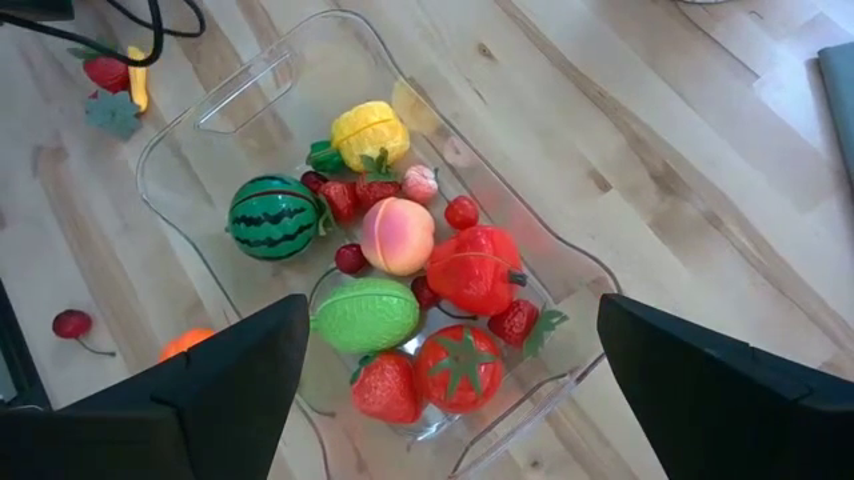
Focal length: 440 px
Work out the vector from the gripper's fingertips to the red pepper, giving x, y, z in cm along the camera axes x right, y down, z forward.
Answer:
(2.0, 0.0, 16.0)
Quick one: the striped melon relative to the gripper fingertips, in cm, axes x right, y down, z forward?
Answer:
(-11.2, -3.3, 18.5)
